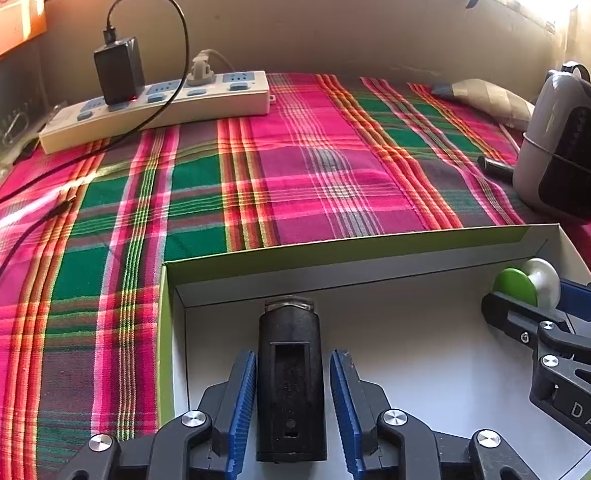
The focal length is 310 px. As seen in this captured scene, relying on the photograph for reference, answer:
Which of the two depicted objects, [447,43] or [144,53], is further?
[447,43]

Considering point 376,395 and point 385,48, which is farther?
point 385,48

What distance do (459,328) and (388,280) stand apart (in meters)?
0.046

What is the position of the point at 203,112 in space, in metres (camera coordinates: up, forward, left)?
(0.124, 0.273, 0.086)

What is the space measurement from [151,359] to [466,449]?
0.130 m

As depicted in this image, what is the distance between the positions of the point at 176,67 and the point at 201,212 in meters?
0.345

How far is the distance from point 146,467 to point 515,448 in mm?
157

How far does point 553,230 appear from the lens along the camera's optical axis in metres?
0.160

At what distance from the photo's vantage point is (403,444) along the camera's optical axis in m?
0.061

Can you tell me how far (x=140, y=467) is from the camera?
5.5 centimetres

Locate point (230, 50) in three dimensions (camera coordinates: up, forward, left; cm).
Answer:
(28.6, 40.1, 9.4)

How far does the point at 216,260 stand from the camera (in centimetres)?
12.4

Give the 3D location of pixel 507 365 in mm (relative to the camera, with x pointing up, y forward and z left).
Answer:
(-62, 128, -113)

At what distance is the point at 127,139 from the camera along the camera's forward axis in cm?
26.1

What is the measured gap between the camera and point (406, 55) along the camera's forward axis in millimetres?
431

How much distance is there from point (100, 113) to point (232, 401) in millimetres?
305

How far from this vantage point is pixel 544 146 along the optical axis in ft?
0.599

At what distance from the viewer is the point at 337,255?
5.38 inches

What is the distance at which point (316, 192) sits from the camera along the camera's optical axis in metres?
0.207

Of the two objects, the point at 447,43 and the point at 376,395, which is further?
the point at 447,43

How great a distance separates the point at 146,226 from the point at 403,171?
192mm

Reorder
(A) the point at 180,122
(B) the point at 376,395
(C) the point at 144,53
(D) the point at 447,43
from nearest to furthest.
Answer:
1. (B) the point at 376,395
2. (A) the point at 180,122
3. (C) the point at 144,53
4. (D) the point at 447,43

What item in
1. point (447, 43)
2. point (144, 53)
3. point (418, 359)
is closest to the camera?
point (418, 359)
